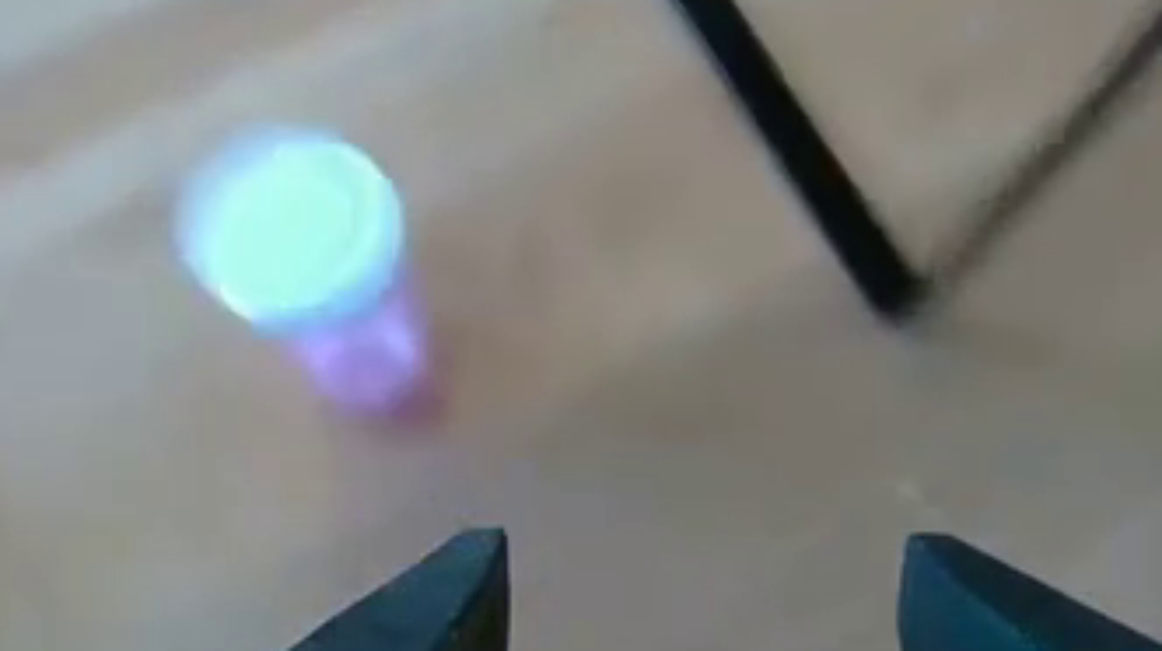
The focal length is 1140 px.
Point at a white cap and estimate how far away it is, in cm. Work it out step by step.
Pixel: (292, 211)
Opposite edges: (292, 131), (292, 330)
Span in the image = 330 - 131 = 199 px
Physical span: about 2.7 cm
Distance from the camera = focal length * physical span / span in the image = 1140 * 2.7 / 199 = 15.5 cm
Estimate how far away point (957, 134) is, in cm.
22.1
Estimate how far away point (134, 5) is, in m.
0.222
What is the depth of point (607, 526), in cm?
19.8
